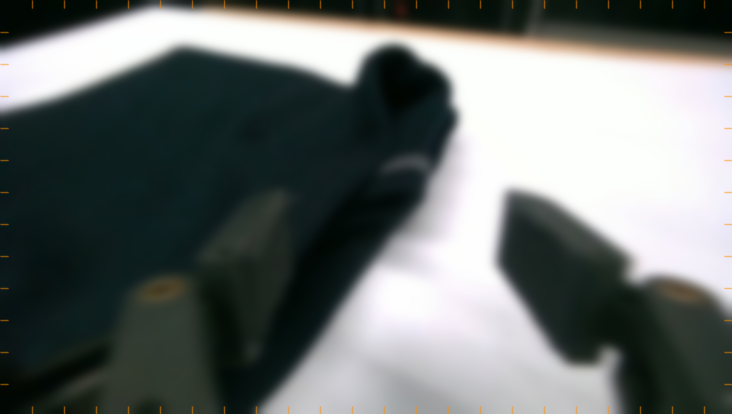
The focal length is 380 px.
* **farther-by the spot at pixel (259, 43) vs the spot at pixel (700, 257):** 251 mm
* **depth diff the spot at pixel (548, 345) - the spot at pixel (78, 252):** -36 mm
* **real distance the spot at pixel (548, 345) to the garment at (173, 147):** 221 mm
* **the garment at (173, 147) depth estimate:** 226 mm
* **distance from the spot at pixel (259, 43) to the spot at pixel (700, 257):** 416 mm
